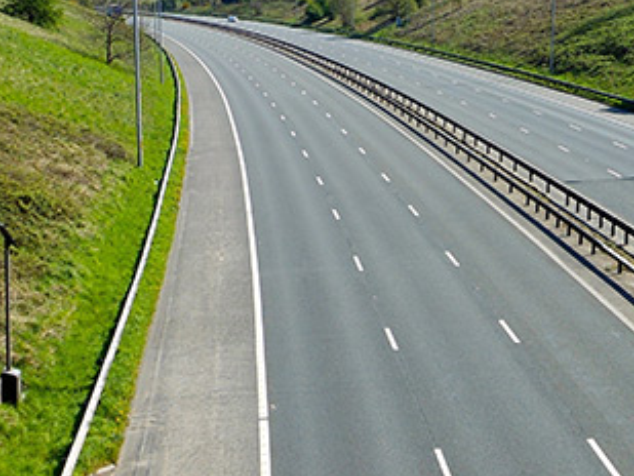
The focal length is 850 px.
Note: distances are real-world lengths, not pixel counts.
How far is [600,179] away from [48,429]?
23.2m

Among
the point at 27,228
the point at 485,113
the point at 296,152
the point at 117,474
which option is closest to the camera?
the point at 117,474

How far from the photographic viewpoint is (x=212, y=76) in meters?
65.0

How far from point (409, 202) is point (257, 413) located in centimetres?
1575

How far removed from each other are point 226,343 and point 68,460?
560 centimetres

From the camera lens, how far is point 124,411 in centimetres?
1648

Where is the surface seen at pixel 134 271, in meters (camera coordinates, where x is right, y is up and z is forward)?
(-4.81, -0.83, 23.29)

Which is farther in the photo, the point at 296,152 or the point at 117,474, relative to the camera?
the point at 296,152

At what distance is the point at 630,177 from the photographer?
32.2m

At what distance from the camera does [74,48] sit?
55587mm

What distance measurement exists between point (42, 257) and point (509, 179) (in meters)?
17.1

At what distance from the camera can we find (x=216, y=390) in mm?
17224

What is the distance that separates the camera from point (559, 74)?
201ft

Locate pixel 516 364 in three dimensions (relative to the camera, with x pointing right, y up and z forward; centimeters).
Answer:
(415, -257, 1778)

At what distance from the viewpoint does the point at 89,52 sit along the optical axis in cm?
5687

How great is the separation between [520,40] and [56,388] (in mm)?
66566

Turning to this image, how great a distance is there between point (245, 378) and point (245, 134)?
2691 centimetres

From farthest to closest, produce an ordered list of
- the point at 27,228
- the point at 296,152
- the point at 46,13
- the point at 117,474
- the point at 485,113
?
1. the point at 46,13
2. the point at 485,113
3. the point at 296,152
4. the point at 27,228
5. the point at 117,474

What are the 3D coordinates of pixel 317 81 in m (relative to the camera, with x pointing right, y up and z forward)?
(0.06, 11.84, 63.12)

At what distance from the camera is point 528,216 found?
2837 cm

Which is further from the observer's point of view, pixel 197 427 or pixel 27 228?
pixel 27 228

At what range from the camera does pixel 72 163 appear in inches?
1188

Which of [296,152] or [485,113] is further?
[485,113]
